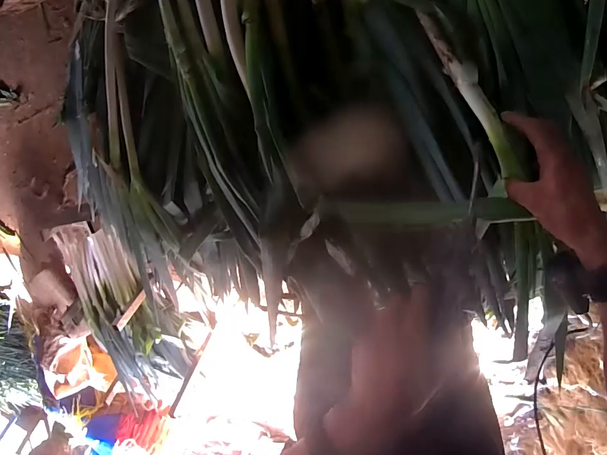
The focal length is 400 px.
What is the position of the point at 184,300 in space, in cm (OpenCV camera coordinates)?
(-49.2, 30.1, 154.2)

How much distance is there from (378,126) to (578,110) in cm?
27.3

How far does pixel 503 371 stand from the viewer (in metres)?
1.452

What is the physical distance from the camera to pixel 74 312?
1.202 metres

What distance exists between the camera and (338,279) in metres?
0.619

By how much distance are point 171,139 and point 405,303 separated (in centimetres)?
43.5

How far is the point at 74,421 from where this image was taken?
69.98 inches

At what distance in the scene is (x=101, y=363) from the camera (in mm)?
1732

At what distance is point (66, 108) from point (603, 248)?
90.0 centimetres

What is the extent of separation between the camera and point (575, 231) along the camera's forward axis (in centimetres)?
30.9

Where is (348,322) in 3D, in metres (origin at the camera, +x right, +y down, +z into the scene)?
(0.068, 0.153, 0.619)

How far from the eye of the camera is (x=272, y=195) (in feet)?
1.749

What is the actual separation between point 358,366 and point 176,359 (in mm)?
1089

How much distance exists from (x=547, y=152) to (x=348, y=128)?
0.259 meters

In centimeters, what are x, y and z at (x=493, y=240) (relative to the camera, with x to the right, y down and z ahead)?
(25.8, 2.2, 49.6)

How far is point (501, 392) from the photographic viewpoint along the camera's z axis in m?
1.493

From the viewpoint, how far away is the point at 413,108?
470 mm
